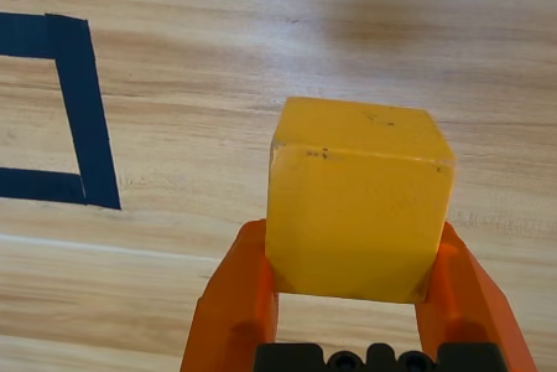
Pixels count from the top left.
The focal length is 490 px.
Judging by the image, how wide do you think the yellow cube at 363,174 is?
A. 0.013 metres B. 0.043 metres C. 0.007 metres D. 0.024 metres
B
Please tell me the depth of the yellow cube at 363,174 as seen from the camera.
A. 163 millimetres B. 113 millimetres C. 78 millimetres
B
